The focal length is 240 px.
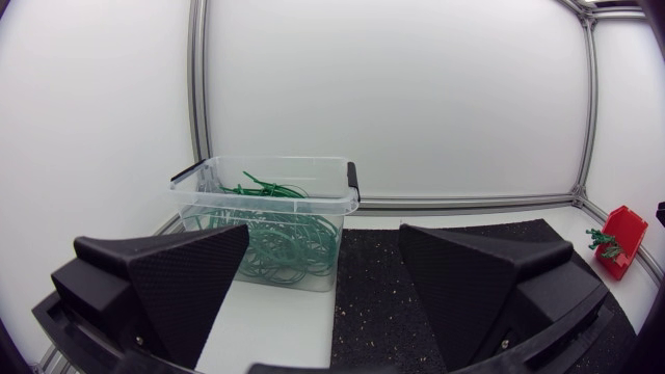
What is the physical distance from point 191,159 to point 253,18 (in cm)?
40.2

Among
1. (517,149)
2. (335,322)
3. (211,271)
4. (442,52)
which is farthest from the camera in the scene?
(517,149)

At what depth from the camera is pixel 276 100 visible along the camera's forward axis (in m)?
0.56

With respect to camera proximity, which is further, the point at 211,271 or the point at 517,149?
the point at 517,149

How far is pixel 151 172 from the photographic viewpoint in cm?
40.3

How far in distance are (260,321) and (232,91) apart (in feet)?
1.73

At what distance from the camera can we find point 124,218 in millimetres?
318

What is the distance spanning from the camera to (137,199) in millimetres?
360

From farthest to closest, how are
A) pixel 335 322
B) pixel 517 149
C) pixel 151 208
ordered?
1. pixel 517 149
2. pixel 151 208
3. pixel 335 322

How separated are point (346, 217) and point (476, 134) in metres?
0.42

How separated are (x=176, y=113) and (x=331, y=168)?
39.5 centimetres

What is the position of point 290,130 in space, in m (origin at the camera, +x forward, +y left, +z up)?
(0.580, 0.081, 0.098)

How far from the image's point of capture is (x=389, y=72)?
1.684 ft

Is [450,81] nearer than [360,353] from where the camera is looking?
No

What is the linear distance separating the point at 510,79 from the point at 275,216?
2.268 ft

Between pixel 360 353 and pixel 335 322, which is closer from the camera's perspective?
pixel 360 353

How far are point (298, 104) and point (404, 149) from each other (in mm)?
286

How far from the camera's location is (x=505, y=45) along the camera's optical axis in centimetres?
44.1

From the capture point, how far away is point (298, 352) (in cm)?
23.0

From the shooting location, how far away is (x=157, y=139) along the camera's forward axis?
1.374 ft

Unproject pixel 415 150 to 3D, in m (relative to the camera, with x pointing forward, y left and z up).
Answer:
(0.567, -0.235, 0.049)

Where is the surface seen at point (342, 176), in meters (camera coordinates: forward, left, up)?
(0.427, -0.036, -0.012)

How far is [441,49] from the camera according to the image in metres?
0.48
